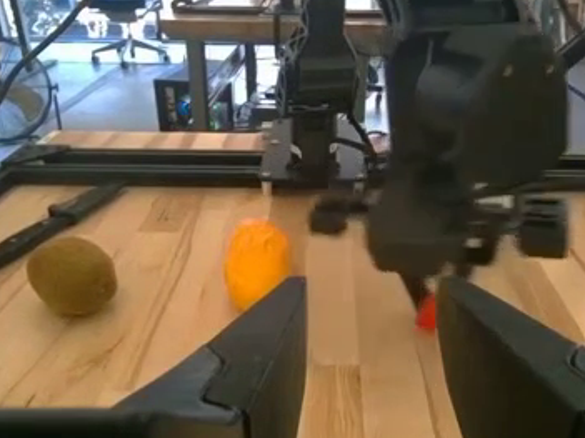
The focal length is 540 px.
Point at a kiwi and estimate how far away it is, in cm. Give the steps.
Position in the image: (70, 270)
Edge pixels: (43, 245), (103, 305)
Size in pixels = sqrt((103 - 43)**2 + (305 - 245)**2) = 85 px
Real size ~ 6.7 cm
Depth = focal length * real size / size in pixels = 540 * 6.7 / 85 = 42.6 cm
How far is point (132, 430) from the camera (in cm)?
3.4
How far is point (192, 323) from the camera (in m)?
0.42
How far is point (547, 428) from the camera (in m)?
0.06
